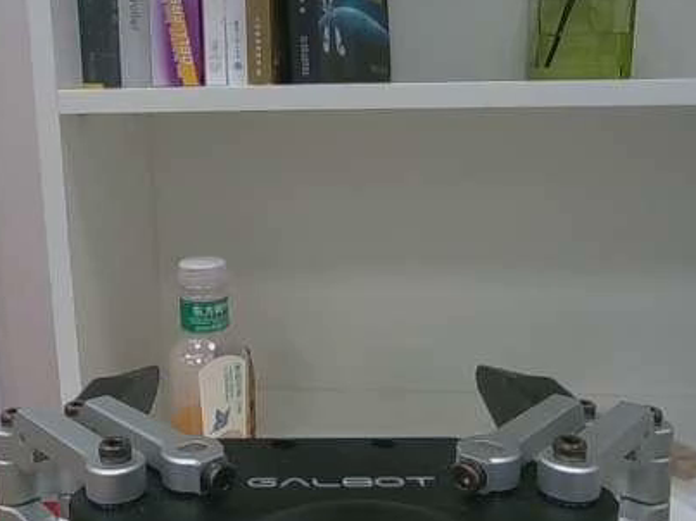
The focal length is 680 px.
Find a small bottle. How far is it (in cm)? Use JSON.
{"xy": [589, 45], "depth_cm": 65.2}
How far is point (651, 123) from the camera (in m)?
0.68
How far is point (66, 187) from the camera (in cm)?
52.1
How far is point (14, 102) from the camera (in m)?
0.76
